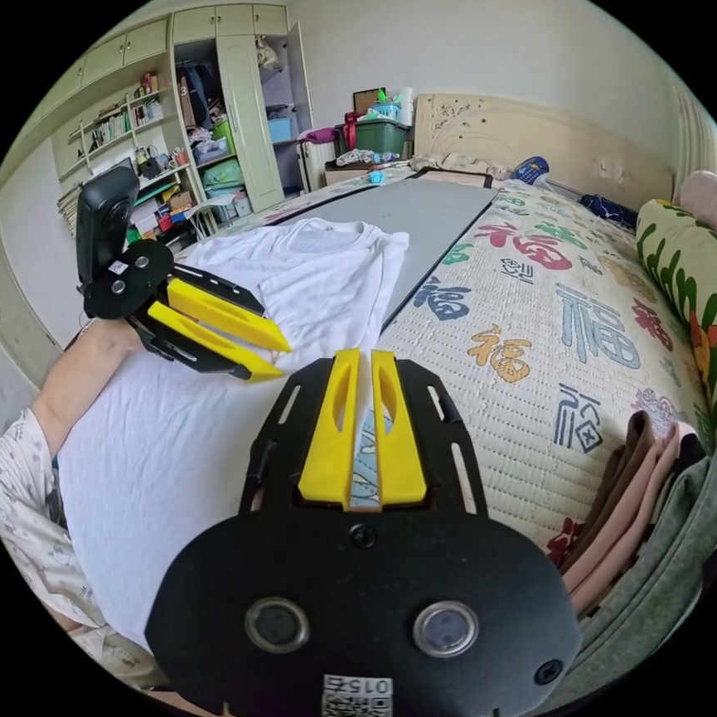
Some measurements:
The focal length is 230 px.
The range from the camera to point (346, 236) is 16.7 inches.
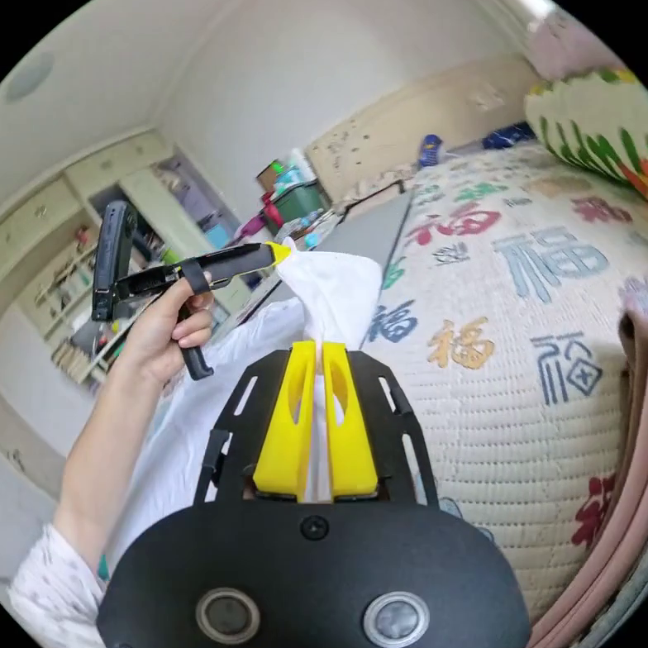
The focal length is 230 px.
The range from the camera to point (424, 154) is 56.4 inches.
